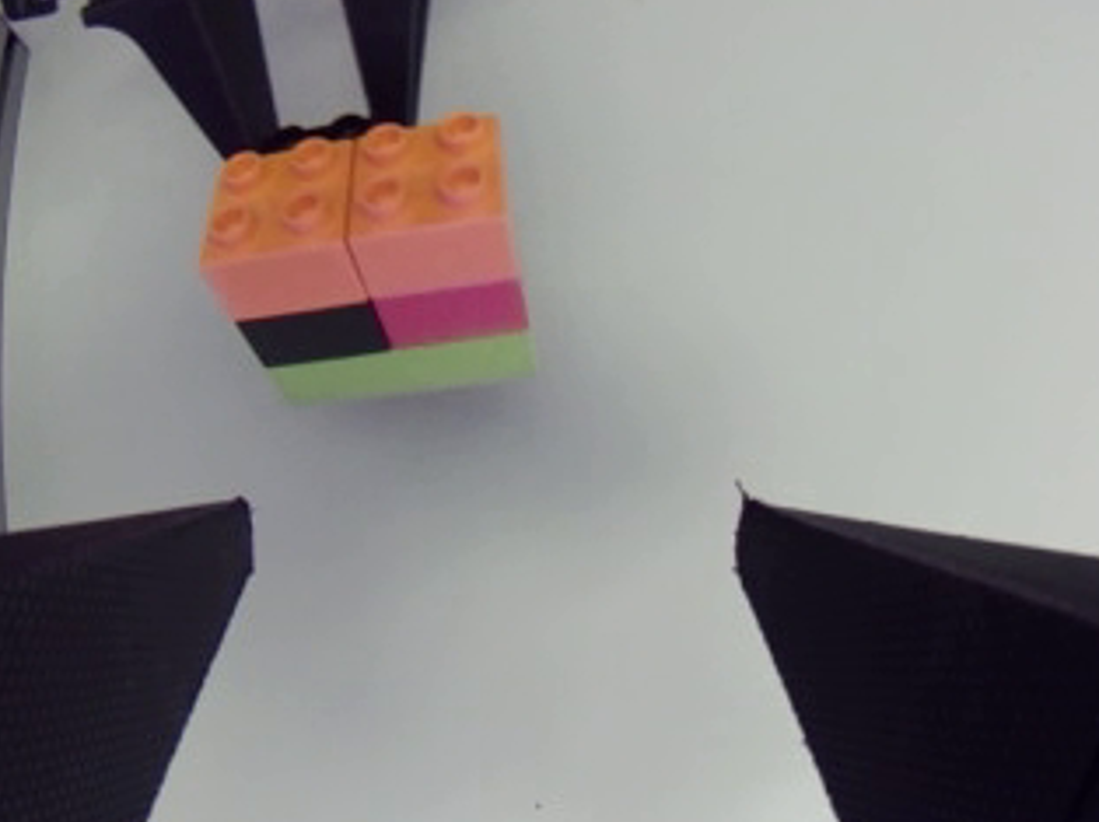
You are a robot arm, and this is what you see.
Am I right that the small orange brick at (432,218) is wider than 2in? Write 1 for yes and 0 for no.
0
Given the small orange brick at (432,218) and the green brick at (491,358), return the one farther from the camera.
The green brick.
Give the 3D distance separating the green brick at (491,358) and the small orange brick at (432,218). I need it in inches.
1.6in.
